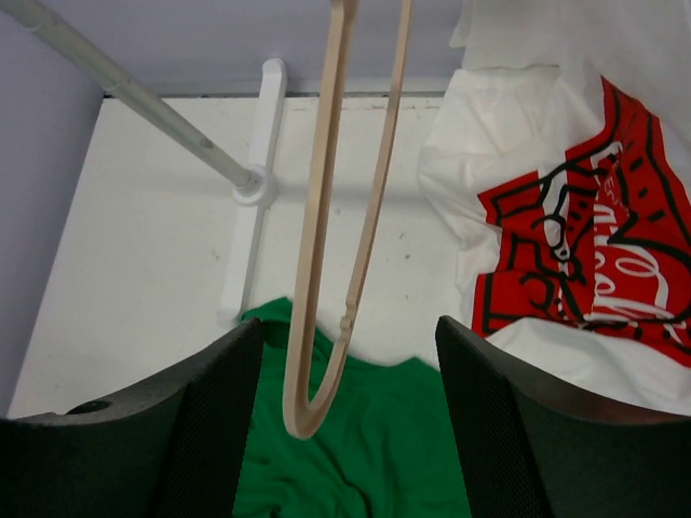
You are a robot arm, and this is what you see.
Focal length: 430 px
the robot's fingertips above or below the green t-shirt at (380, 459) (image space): above
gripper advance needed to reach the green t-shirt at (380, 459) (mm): 40
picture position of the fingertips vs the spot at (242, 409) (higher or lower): higher
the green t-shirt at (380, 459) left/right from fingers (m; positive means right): 0.028
